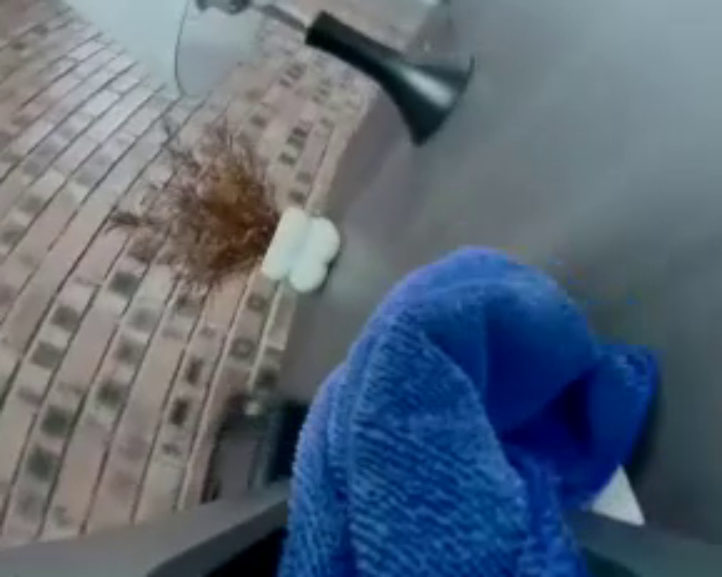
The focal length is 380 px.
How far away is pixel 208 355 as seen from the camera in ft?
2.093

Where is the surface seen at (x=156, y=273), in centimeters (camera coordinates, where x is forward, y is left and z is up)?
(66.6, 38.5, 2.9)

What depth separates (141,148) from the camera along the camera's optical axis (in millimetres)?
781

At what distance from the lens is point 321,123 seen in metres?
1.122

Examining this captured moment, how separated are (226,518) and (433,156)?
0.915 feet

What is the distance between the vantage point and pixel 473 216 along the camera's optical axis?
0.194 m

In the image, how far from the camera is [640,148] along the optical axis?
0.102 m

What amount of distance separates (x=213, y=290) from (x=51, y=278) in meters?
0.297

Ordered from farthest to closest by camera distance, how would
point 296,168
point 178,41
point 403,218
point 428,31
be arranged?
point 296,168 → point 428,31 → point 403,218 → point 178,41

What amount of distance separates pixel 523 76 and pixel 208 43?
0.248 meters

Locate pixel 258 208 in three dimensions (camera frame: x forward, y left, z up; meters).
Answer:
(0.431, 0.120, 0.094)

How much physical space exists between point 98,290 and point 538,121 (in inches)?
27.79

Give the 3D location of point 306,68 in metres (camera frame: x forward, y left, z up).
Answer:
(1.259, 0.207, 0.796)

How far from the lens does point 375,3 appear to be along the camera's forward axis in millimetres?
2063

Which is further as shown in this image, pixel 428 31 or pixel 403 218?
pixel 428 31

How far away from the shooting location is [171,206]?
39.4 cm

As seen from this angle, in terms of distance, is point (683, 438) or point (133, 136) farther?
point (133, 136)

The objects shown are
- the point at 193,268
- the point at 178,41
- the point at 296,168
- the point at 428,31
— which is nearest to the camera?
the point at 178,41

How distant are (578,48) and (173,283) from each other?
70.1 centimetres

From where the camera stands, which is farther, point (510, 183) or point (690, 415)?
point (510, 183)

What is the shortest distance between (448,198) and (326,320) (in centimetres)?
21.9

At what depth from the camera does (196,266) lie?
1.472 ft

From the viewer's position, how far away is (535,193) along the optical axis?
0.149 metres
